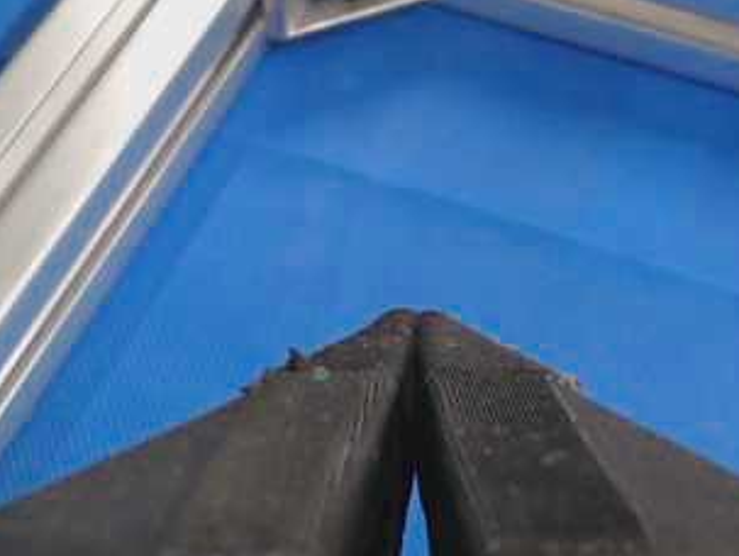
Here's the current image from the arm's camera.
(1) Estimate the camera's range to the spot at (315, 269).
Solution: ~28.2 cm.
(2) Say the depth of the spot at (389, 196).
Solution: ~29.4 cm.
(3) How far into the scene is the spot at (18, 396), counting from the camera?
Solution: ~25.8 cm.
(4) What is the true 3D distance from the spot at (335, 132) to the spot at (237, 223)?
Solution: ~3.0 cm.
